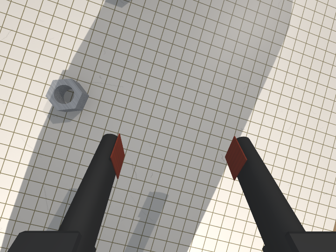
**Question:** Does the nut at (59, 92) lie beyond 0.09 metres of the camera? Reply YES or NO.
**Answer:** YES

**Question:** Does point (160, 148) lie beyond 0.4 metres of the camera? Reply YES or NO.
**Answer:** NO

**Question:** Does point (13, 24) lie beyond 0.1 metres of the camera? Reply YES or NO.
**Answer:** YES

**Question:** Does point (207, 142) lie beyond 0.1 metres of the camera? Reply YES or NO.
**Answer:** YES

**Question:** Does point (72, 195) lie beyond 0.088 metres of the camera? Reply YES or NO.
**Answer:** YES

**Question:** Does point (225, 196) lie beyond 0.3 metres of the camera? Reply YES or NO.
**Answer:** NO

